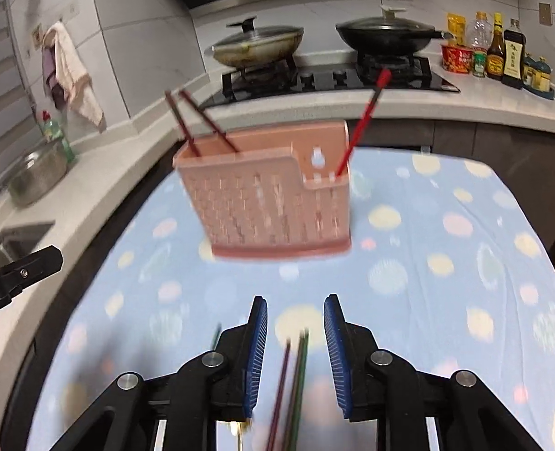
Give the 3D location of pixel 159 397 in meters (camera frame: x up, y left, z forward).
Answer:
(-0.050, 0.036, 0.067)

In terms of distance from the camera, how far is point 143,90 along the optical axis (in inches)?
29.38

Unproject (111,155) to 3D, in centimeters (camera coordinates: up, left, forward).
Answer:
(19.3, 45.8, 66.1)

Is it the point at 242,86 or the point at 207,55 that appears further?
the point at 207,55

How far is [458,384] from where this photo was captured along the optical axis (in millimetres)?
57

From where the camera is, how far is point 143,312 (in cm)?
31.8

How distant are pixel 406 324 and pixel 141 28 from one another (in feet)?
3.40

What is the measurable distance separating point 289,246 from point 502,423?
303 mm

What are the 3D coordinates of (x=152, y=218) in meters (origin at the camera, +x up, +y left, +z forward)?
(0.015, 0.228, 0.477)

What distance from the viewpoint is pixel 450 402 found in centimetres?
5.6

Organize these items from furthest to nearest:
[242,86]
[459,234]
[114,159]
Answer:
1. [242,86]
2. [114,159]
3. [459,234]

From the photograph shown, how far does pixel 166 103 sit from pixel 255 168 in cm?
77.6

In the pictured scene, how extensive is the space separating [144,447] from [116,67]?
87.0cm

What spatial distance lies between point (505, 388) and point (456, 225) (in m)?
0.23

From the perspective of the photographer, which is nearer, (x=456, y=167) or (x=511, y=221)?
(x=511, y=221)

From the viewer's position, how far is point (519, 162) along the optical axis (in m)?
0.56

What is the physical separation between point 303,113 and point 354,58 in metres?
0.59

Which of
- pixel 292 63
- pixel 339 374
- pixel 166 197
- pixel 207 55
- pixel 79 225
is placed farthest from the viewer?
pixel 207 55

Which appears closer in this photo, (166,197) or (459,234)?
(459,234)

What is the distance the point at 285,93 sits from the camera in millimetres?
708

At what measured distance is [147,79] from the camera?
0.76 metres

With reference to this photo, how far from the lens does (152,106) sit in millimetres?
784

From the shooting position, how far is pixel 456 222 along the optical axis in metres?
0.34
